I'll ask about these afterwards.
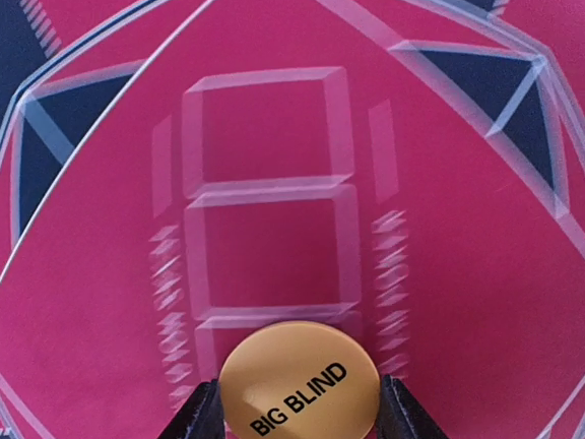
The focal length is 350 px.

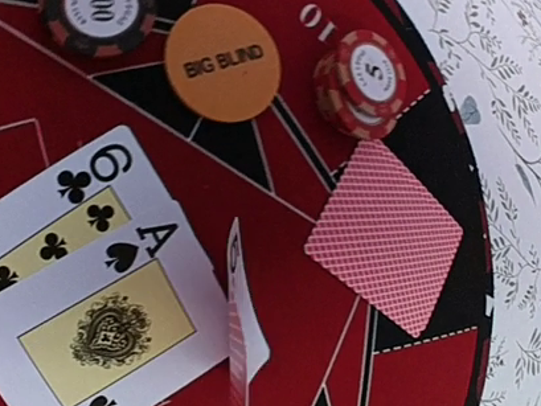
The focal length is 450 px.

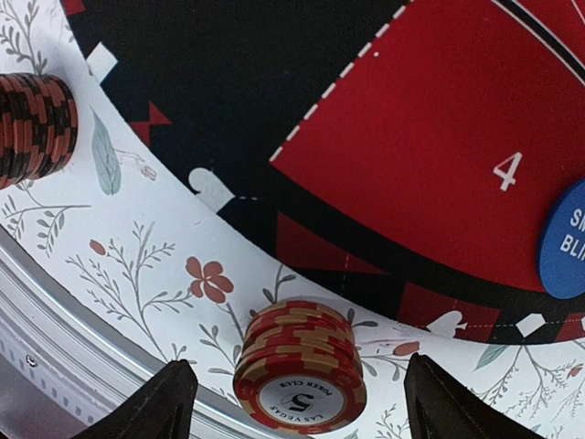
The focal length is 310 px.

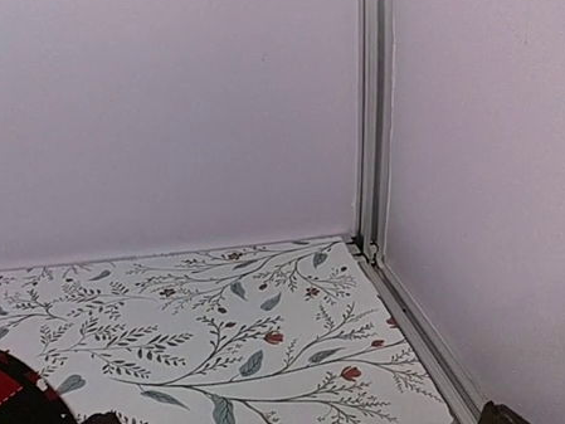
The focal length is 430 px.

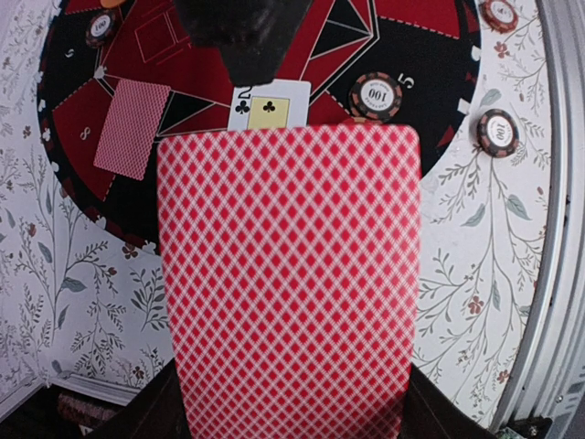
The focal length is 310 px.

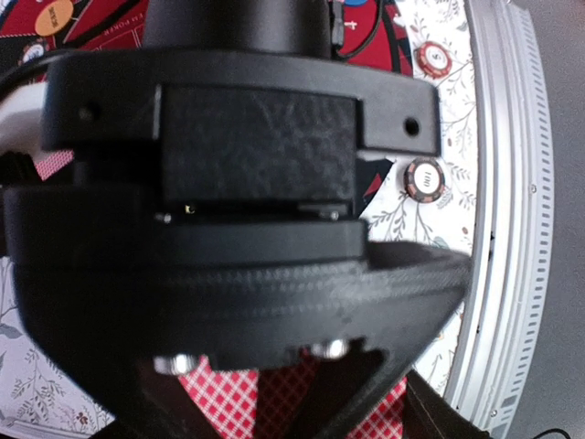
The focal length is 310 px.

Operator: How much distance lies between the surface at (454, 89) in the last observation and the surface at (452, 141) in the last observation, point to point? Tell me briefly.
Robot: It comes to 5.9 cm.
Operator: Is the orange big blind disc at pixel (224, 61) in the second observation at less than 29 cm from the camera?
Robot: yes
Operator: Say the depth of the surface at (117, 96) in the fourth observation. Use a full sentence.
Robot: The surface at (117, 96) in the fourth observation sits about 42.8 cm away.
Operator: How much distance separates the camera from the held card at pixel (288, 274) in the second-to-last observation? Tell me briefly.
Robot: It's 7.1 cm away.
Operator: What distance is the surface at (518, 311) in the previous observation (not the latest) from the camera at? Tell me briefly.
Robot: Approximately 22.6 cm.
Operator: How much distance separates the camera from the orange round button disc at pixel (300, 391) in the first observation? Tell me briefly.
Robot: It's 8.9 cm away.
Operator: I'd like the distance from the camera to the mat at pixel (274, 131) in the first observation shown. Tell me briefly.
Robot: Estimated at 10.1 cm.
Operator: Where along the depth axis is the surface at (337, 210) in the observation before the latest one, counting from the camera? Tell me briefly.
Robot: 6.8 cm from the camera.
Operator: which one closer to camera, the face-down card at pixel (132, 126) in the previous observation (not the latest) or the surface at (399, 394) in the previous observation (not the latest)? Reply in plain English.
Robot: The surface at (399, 394) in the previous observation (not the latest), it seems.
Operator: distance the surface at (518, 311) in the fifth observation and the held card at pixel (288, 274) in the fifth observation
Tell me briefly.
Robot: Roughly 27.3 cm.
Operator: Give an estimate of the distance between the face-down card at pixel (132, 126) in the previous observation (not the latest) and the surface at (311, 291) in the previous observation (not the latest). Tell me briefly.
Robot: Close to 25.3 cm.
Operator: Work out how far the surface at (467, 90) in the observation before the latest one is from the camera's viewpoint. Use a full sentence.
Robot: The camera is 22.3 cm from the surface at (467, 90) in the observation before the latest one.
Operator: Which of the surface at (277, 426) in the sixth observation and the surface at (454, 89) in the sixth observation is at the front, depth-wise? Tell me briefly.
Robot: The surface at (277, 426) in the sixth observation is closest.
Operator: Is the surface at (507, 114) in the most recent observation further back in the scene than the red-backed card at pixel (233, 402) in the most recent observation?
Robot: yes
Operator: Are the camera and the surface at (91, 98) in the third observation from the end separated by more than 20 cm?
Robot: yes
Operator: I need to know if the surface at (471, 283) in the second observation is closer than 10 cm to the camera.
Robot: no
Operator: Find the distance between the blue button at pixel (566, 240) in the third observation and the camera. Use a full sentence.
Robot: The blue button at pixel (566, 240) in the third observation sits about 8.1 cm away.
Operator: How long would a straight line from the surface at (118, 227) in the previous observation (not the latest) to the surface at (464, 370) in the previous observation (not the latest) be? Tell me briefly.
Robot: About 34.4 cm, straight-line.
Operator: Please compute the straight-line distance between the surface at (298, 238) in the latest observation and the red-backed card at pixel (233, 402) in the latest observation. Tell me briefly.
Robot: Straight line: 4.8 cm.
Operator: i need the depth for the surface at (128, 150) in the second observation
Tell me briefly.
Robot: Roughly 15.0 cm.
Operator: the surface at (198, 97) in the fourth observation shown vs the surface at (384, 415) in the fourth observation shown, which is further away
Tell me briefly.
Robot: It's the surface at (198, 97) in the fourth observation shown.
